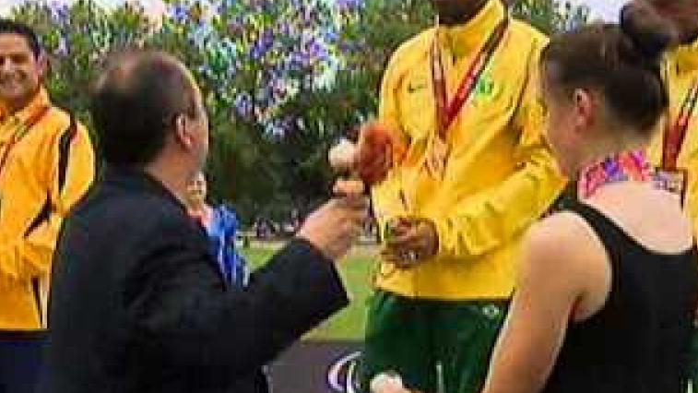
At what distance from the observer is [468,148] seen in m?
2.81

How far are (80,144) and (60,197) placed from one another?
0.40 ft

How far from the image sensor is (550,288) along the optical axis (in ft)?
5.58

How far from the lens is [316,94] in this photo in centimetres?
346

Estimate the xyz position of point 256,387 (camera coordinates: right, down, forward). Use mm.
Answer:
(-113, 234, 1982)

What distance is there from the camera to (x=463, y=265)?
281cm

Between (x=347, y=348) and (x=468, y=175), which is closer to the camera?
(x=468, y=175)

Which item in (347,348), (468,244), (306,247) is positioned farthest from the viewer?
(347,348)

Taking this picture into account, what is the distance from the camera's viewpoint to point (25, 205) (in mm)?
3269

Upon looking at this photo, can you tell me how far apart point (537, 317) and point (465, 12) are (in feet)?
4.00

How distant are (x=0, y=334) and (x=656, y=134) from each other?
186 cm

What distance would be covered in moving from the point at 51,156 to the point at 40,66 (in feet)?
0.78

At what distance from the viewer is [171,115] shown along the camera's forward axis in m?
1.88

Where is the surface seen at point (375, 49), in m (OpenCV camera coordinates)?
(0.06, -0.31, 3.40)

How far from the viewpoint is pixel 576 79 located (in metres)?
1.78

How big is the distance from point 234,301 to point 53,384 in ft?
0.90

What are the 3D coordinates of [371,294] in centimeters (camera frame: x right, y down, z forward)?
(4, 18, 293)

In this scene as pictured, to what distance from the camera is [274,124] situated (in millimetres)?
3472

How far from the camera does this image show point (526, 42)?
9.36 feet

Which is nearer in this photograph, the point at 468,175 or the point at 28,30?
the point at 468,175

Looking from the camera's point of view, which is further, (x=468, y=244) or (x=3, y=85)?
(x=3, y=85)

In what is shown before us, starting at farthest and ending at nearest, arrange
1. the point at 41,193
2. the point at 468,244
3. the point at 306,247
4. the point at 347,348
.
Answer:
the point at 347,348 → the point at 41,193 → the point at 468,244 → the point at 306,247

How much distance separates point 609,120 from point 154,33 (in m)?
1.77
